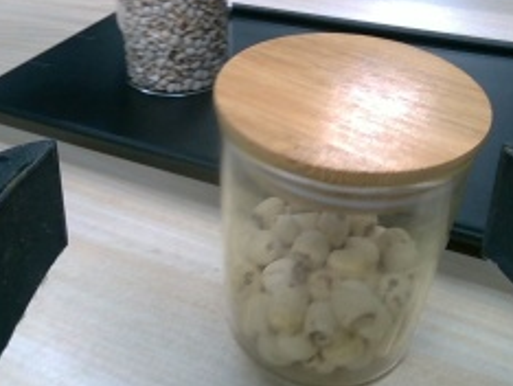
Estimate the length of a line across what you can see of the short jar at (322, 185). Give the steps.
True span ≈ 11.2 cm
Opposite edges: (257, 358), (379, 38)
Apparent span = √((379 − 257)² + (358 − 38)²) = 342 px
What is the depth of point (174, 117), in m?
0.26
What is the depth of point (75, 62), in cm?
32.1
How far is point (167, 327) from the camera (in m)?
0.16
